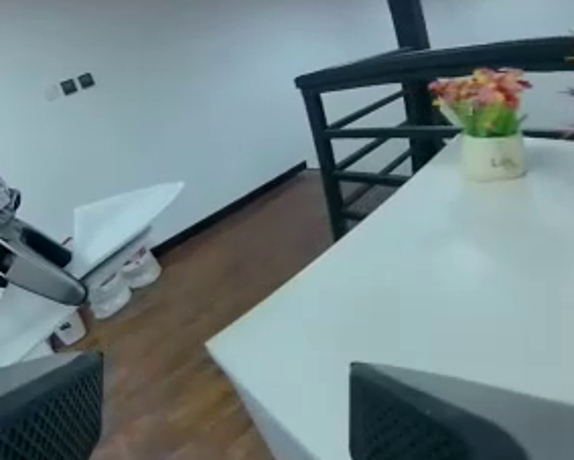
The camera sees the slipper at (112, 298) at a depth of 1.71 m.
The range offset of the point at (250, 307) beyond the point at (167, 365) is 0.28 m.
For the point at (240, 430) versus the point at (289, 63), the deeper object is the point at (289, 63).
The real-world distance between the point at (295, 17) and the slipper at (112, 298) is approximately 2.99 m.
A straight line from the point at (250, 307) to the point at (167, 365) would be 0.52 m long.
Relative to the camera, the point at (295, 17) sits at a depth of 2.68 m.
